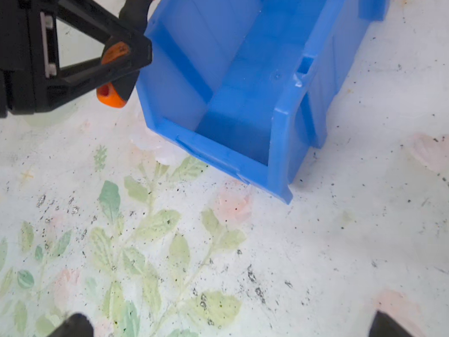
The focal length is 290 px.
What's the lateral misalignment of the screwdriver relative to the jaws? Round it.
Left by 8 cm

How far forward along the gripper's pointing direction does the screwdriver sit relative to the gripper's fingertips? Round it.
14 cm

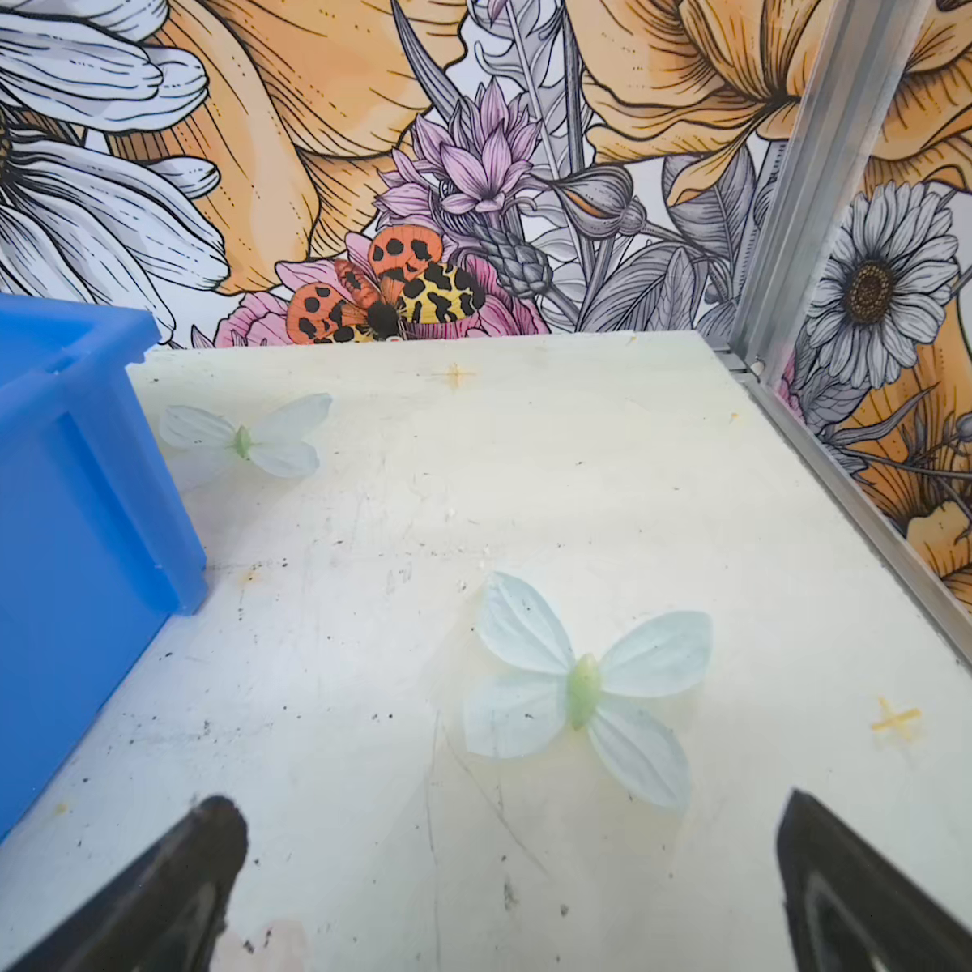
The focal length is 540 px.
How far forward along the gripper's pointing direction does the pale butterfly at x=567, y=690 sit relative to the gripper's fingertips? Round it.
10 cm

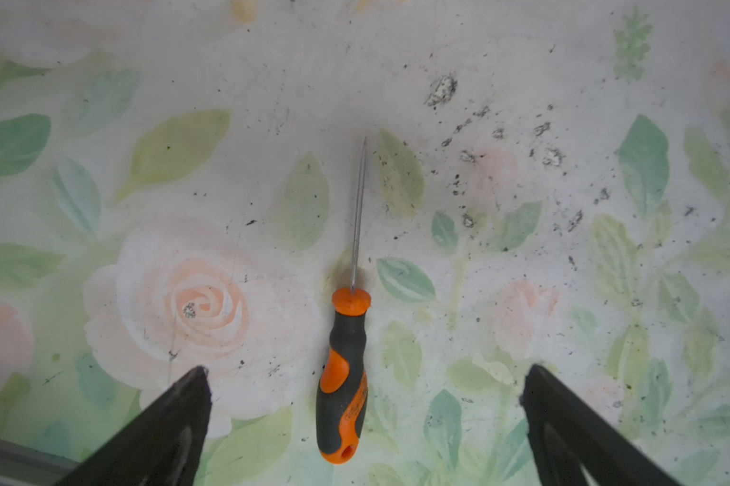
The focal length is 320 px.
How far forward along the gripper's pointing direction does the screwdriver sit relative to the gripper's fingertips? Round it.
4 cm

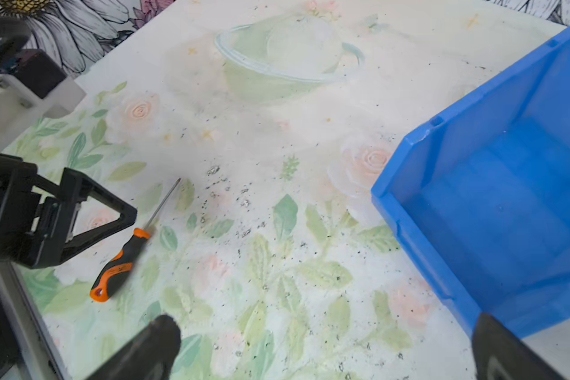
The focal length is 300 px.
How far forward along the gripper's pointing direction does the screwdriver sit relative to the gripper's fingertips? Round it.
18 cm

